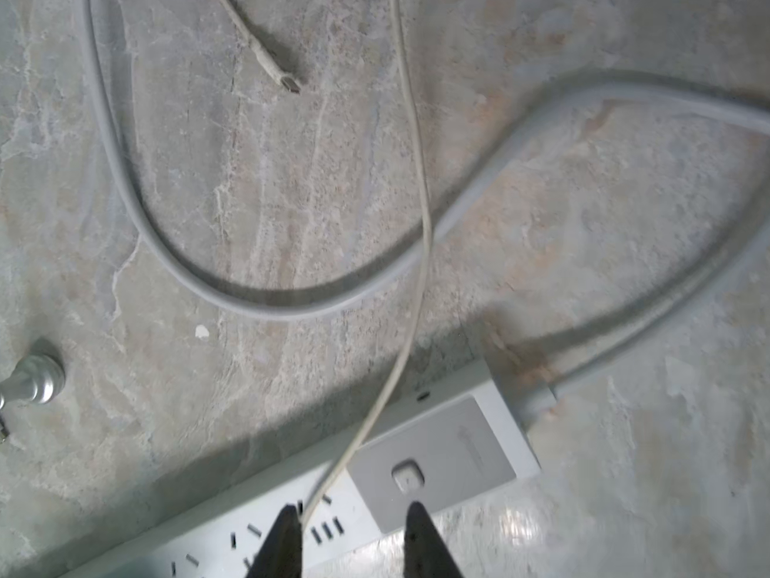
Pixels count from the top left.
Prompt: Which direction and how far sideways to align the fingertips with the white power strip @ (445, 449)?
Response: 4.4 cm to the right

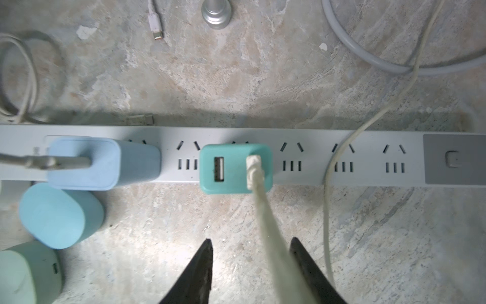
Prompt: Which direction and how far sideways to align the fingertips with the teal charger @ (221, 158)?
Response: 1.4 cm to the left

